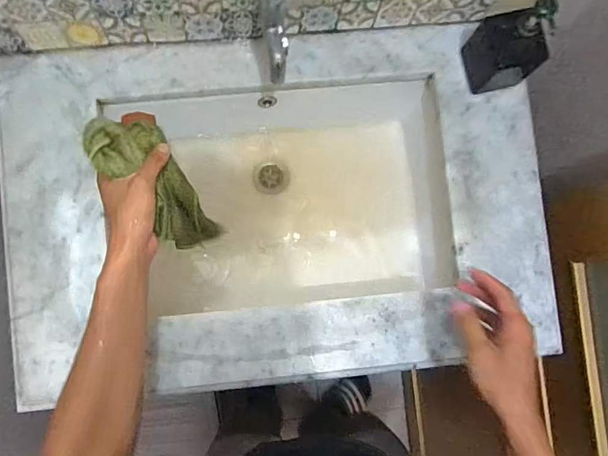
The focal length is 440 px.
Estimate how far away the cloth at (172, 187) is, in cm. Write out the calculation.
Edges: (102, 117), (183, 249)
Physical size: about 17.6 cm
Size in pixels = sqrt((183 - 102)^2 + (249 - 117)^2) = 155 px
Distance from the camera = focal length * physical size / size in pixels = 440 * 17.6 / 155 = 50.0 cm
